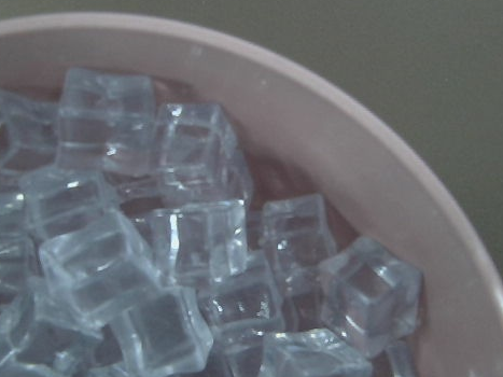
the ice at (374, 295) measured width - 3.2 cm.
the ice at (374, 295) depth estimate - 14.6 cm.
